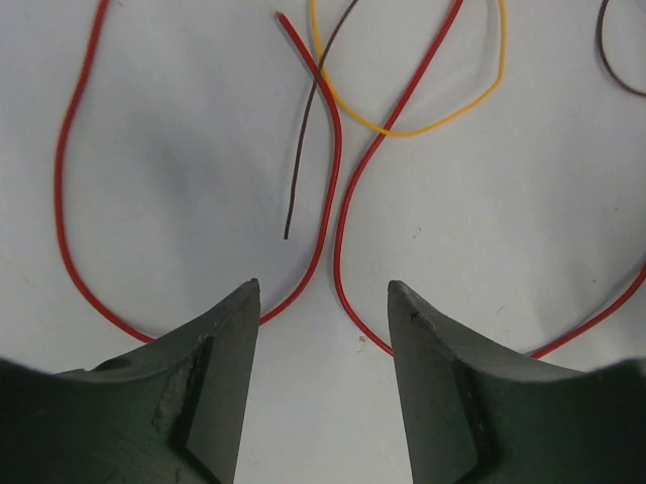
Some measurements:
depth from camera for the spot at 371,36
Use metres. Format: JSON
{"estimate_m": 0.179}

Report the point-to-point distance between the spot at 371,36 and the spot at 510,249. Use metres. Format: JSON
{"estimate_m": 0.125}

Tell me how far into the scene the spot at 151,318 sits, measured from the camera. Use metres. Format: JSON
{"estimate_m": 0.194}

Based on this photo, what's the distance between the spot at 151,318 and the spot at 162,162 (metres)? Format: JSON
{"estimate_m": 0.076}

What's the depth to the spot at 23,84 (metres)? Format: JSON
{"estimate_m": 0.172}

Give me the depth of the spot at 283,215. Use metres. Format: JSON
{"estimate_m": 0.190}

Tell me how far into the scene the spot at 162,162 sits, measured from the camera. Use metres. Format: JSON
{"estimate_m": 0.182}

